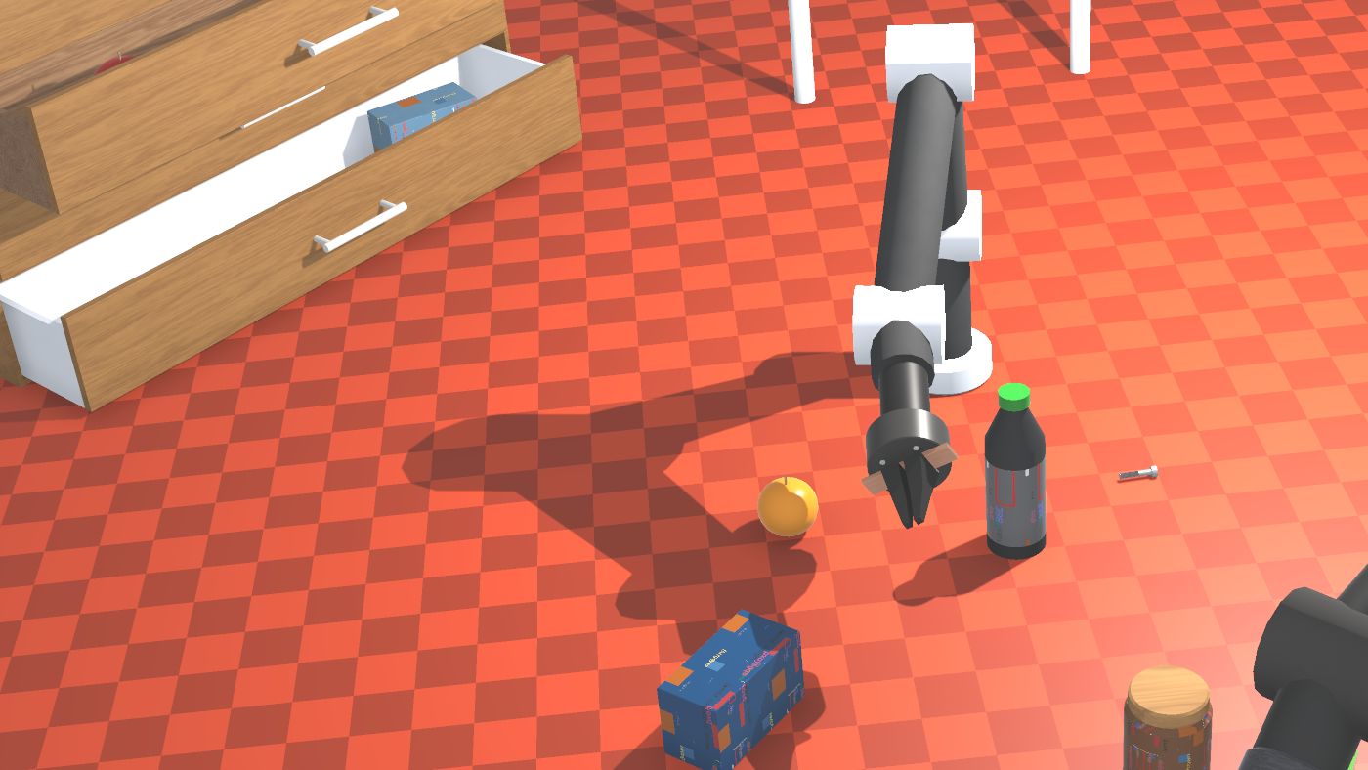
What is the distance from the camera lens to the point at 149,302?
2.598m

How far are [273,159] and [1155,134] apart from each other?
45.08 inches

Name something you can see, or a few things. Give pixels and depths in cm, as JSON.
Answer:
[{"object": "bolt", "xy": [1149, 471], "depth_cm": 230.1}, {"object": "bottle", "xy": [1015, 478], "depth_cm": 215.9}]

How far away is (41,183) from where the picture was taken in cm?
241.2

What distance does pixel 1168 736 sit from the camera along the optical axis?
5.979 ft

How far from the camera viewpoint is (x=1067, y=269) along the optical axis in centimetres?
267.3

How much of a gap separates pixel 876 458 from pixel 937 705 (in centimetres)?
23.0

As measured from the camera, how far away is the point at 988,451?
7.100ft

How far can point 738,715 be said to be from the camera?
1978 mm

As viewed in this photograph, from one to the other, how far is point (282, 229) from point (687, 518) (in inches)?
27.64

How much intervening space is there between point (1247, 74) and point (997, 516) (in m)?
1.126

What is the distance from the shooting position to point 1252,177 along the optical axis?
9.256 ft

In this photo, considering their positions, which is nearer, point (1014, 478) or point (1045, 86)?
point (1014, 478)

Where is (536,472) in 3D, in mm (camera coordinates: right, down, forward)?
(-156, 93, 2415)

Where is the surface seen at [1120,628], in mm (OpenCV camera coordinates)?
(405, 226, 2109)

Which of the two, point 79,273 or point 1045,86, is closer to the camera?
point 79,273

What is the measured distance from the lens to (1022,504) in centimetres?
217.6
